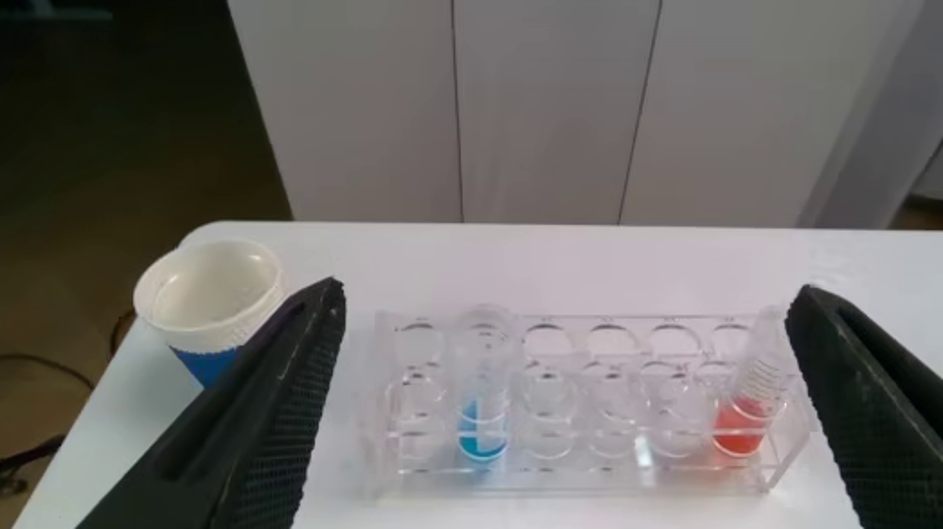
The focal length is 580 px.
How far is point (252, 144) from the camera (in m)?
1.961
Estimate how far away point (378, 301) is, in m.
0.447
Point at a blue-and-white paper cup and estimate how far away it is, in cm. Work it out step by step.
Pixel: (213, 297)
Edges: (166, 339), (260, 245)
Apparent size = sqrt((260 - 166)^2 + (339 - 245)^2) = 133 px
Real size: about 7.6 cm
Depth = focal length * real size / apparent size = 580 * 7.6 / 133 = 33.1 cm
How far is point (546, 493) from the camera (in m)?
0.345
